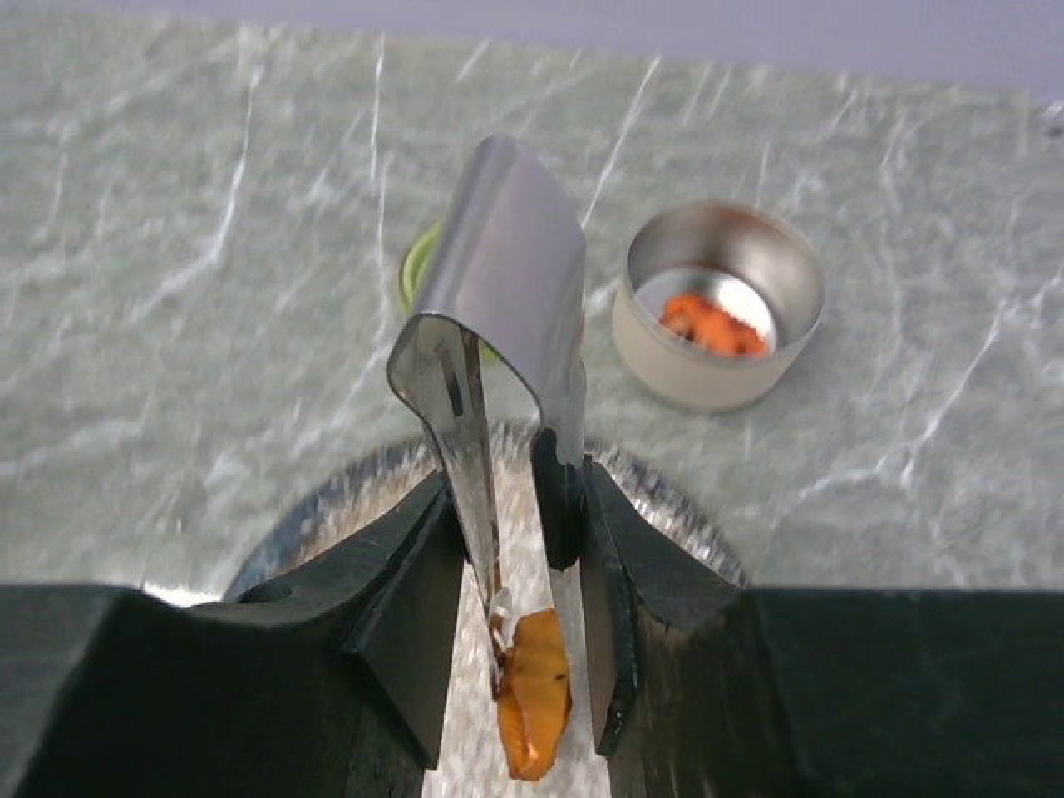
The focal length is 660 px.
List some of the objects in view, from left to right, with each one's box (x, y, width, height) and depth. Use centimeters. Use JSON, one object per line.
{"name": "round plate", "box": [228, 422, 517, 376], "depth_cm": 29.7}
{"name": "green cup", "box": [399, 223, 98, 138], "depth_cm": 43.0}
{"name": "orange food piece", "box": [495, 610, 77, 171], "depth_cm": 27.7}
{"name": "metal bowl", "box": [613, 203, 212, 208], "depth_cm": 41.6}
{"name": "orange food piece", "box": [660, 293, 106, 63], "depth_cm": 39.7}

